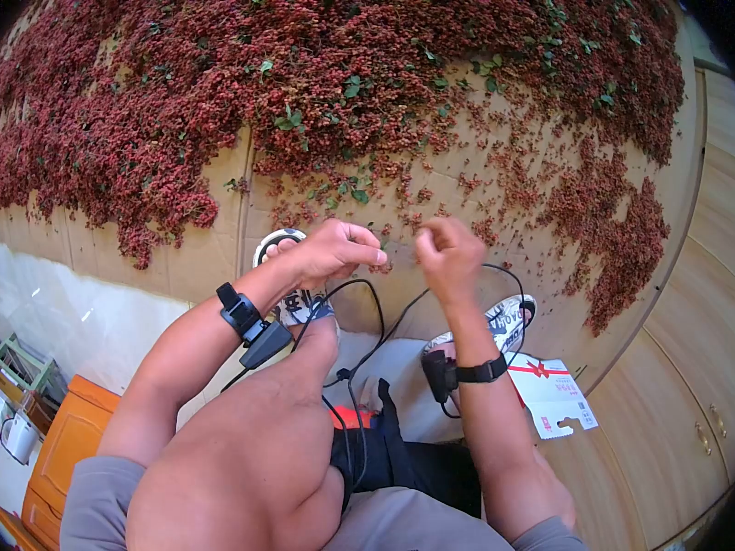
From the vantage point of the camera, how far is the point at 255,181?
1.297 ft

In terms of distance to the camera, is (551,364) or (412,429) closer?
(551,364)

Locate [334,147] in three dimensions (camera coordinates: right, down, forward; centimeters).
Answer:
(-4.7, -18.9, 38.3)

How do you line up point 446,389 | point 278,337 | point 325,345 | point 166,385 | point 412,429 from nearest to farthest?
point 166,385 < point 278,337 < point 446,389 < point 325,345 < point 412,429

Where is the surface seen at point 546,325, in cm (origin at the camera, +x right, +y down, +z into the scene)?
(47.6, 12.8, 63.2)

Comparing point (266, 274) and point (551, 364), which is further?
point (551, 364)

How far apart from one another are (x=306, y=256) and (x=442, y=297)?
0.574 feet

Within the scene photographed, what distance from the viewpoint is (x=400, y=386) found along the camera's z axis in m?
0.689

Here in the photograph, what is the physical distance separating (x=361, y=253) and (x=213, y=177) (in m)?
0.272

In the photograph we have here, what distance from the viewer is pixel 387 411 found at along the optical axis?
471 mm

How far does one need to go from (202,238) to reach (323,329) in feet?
0.867

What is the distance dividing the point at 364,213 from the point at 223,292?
9.91 inches

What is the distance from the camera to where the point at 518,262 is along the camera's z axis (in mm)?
528

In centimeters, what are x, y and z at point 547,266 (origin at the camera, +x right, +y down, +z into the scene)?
(40.3, -2.3, 54.2)

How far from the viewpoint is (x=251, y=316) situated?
0.980 ft

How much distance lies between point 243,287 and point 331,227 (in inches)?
5.27

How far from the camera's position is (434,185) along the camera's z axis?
0.435 meters

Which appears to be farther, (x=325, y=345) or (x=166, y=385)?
(x=325, y=345)

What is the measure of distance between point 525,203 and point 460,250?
241mm

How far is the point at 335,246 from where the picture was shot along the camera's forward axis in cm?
33.9

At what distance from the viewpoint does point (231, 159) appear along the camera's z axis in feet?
1.216

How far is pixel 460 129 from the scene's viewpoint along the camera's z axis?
15.32 inches

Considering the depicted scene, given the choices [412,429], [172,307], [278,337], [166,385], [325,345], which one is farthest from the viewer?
[412,429]
